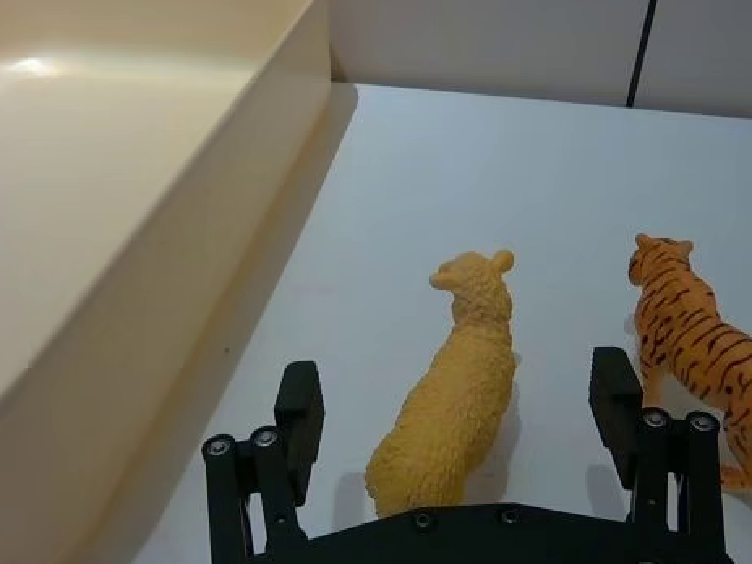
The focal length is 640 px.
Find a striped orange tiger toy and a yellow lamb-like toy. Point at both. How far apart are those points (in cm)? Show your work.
Striped orange tiger toy: at (734, 393), depth ≈ 19.1 cm
Yellow lamb-like toy: at (451, 402), depth ≈ 19.0 cm
Gap in the image plane ≈ 8.6 cm
Depth gap = 19.1 − 19.0 = 0.1 cm
Distance = √(gap in the image plane² + depth gap²) = √(8.6² + 0.1²) = 8.6 cm
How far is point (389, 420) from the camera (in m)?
0.240
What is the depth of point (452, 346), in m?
0.207
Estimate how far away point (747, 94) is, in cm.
40.7
